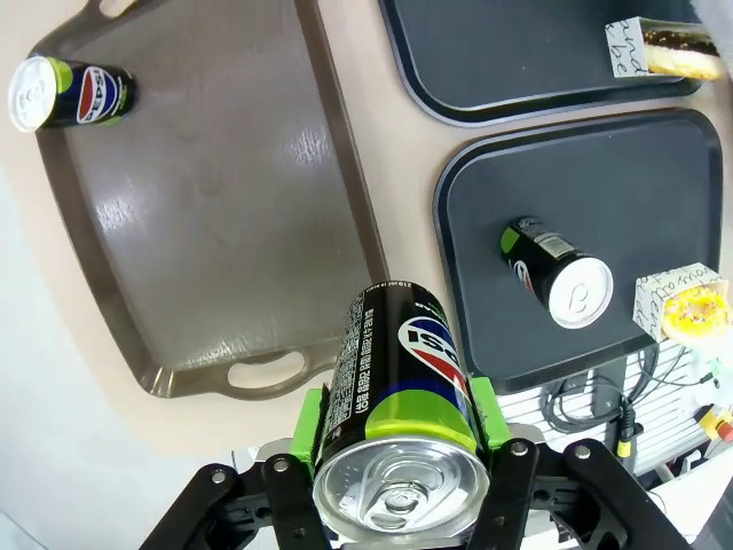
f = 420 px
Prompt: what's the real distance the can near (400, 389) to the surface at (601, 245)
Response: Somewhere around 34.3 cm.

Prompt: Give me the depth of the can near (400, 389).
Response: Depth: 12.0 cm.

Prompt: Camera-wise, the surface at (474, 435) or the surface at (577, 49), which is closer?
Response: The surface at (474, 435), I think.

